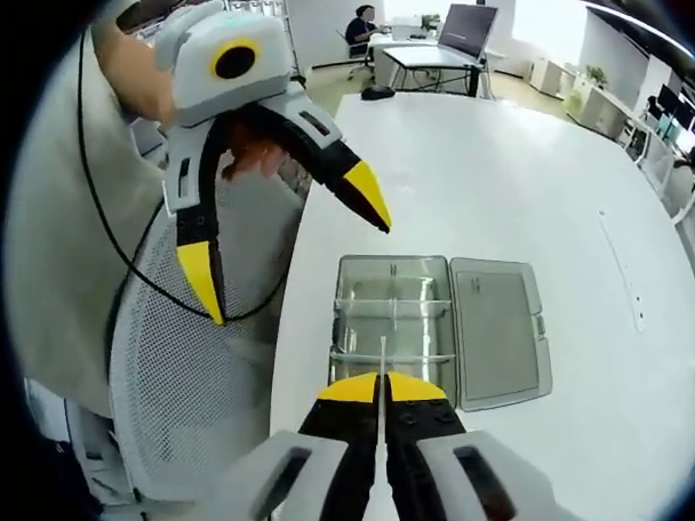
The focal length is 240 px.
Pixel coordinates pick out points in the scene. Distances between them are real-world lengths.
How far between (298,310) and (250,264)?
0.301 ft

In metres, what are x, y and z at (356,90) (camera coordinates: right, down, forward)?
(0.047, -2.100, 2.453)

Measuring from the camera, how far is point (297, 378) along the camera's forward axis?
0.246 meters

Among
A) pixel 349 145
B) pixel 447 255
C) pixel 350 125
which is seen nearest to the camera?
pixel 447 255

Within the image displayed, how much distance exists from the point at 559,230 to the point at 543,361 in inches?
9.30

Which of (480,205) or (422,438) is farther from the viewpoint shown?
(480,205)

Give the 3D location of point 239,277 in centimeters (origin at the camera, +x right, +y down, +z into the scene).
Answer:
(-14.0, 2.0, 29.0)

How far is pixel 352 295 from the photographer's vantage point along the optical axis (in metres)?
0.287

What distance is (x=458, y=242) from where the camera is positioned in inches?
11.87

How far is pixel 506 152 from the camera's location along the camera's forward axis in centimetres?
39.8

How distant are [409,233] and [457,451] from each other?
295mm

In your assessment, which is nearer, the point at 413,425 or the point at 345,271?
the point at 413,425

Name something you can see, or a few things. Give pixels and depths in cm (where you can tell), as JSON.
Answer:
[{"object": "white table", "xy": [526, 183], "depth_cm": 34.4}, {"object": "divider", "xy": [423, 359]}, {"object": "fixture", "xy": [391, 315], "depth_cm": 26.6}]

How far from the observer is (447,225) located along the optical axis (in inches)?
12.57

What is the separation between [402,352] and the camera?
242mm

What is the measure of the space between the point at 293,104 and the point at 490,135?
0.508m

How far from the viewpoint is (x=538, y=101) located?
2.053 m

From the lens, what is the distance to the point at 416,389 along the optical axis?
89 millimetres
